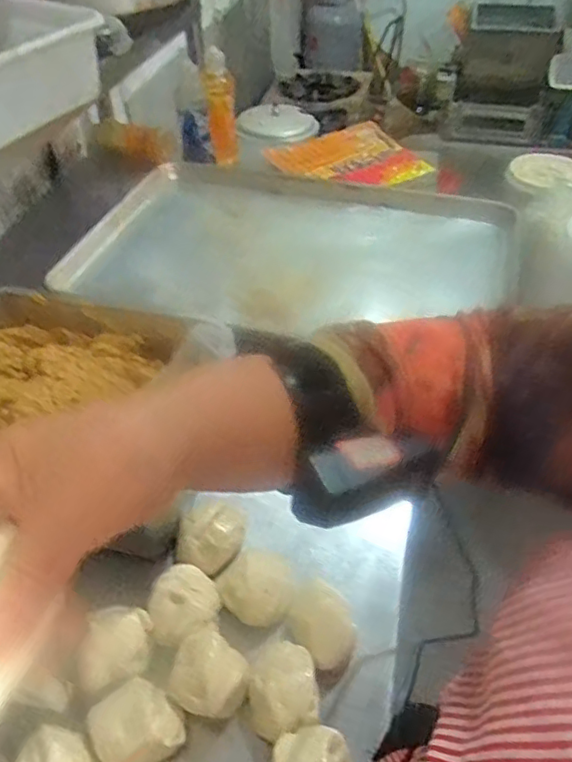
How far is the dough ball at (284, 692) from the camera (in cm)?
52.1
